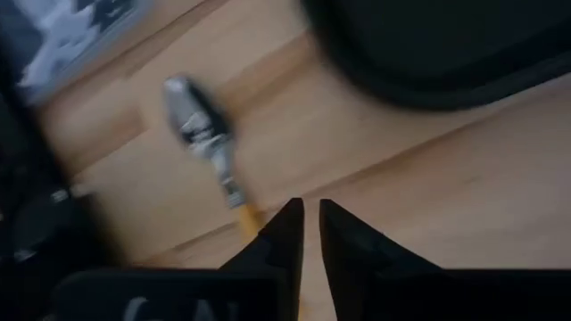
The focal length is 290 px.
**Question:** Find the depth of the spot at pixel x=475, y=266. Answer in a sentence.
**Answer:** The depth is 18.3 cm.

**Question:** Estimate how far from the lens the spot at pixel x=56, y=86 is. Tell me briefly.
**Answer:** Roughly 23.0 cm.

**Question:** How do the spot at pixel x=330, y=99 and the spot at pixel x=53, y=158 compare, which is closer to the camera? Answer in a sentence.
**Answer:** The spot at pixel x=330, y=99 is nearer the lens.

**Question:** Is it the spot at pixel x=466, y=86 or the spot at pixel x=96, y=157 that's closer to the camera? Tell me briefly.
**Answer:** The spot at pixel x=466, y=86, by the look of it.

